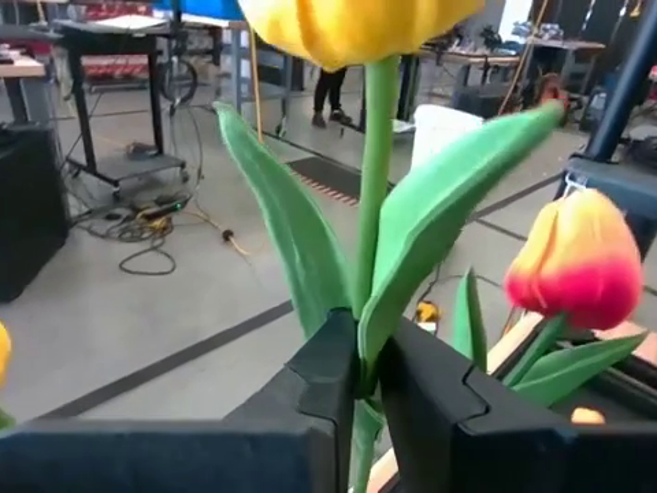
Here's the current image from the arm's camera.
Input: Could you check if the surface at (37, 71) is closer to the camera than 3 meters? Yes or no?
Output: yes
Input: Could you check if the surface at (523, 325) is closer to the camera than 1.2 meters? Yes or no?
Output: yes
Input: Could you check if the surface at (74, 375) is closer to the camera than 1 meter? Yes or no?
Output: no
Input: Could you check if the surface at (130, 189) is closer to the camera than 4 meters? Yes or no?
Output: yes
